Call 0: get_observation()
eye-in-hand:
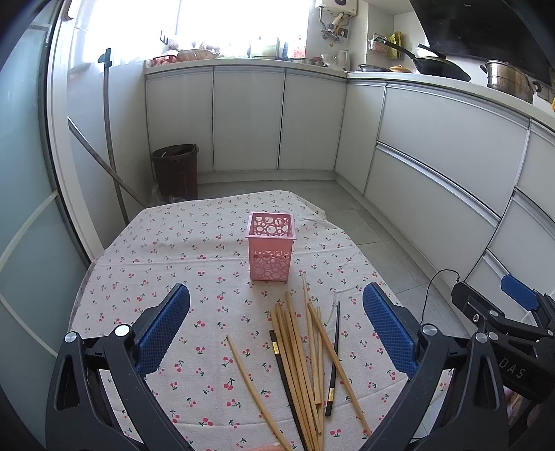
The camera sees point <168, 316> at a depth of 82 mm.
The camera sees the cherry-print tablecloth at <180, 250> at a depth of 428 mm.
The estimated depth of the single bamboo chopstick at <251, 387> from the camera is 218 mm.
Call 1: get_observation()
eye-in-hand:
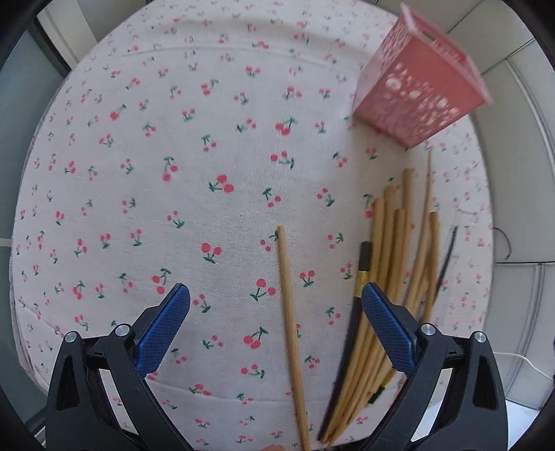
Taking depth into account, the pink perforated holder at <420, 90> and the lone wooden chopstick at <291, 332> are 197 mm apart.
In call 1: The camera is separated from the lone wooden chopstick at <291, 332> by 137 mm.
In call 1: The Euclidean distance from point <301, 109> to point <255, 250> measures 117 mm.
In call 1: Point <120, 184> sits 128 mm from the camera.
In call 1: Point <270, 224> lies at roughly 143 mm from the camera.
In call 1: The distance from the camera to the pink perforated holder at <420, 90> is 103 mm.
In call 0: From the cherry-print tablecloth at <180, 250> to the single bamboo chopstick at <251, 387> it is 316 mm.
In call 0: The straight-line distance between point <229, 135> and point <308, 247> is 969 mm.
